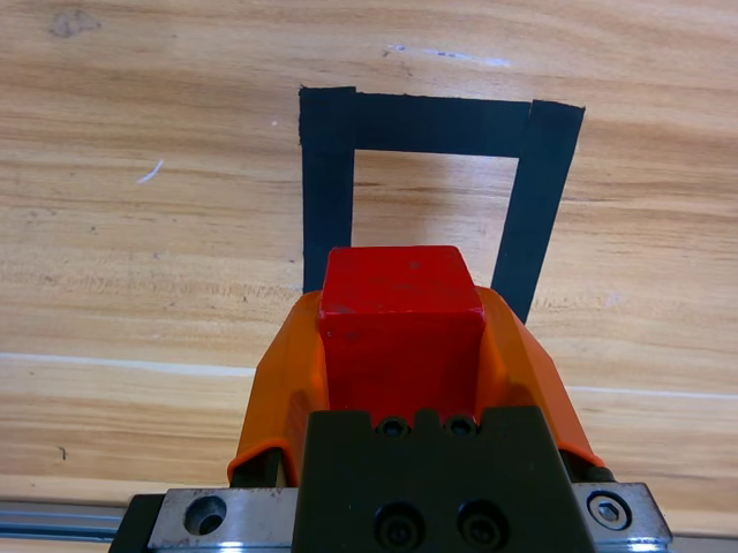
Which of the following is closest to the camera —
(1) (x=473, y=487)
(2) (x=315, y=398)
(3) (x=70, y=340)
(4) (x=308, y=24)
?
(1) (x=473, y=487)

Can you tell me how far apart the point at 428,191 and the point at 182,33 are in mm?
103

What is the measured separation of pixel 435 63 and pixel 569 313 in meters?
0.123

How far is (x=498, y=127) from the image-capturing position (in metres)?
0.165

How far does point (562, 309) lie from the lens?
0.203m

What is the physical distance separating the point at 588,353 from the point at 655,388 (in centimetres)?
4.5

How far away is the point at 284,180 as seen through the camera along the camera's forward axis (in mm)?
177

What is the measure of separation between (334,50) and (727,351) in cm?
22.2

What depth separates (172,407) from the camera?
0.236m

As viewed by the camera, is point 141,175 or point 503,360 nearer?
point 503,360

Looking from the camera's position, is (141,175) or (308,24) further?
(141,175)

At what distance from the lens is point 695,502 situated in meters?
0.267

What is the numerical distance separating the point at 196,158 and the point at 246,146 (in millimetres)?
20

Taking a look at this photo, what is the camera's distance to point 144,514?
0.075 m

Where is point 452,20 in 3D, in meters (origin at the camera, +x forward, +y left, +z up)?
(0.149, -0.028, 0.086)

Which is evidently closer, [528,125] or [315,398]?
[315,398]

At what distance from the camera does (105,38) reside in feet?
0.504

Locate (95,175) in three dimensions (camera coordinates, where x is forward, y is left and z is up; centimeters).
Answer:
(17.7, 10.7, 4.1)

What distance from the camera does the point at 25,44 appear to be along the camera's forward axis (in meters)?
0.155

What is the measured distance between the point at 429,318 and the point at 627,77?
0.393 feet

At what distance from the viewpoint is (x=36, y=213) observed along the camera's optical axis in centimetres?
18.5

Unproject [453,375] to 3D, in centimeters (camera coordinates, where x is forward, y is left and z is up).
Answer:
(11.8, -2.2, -2.5)

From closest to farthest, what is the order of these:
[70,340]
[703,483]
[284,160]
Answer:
1. [284,160]
2. [70,340]
3. [703,483]
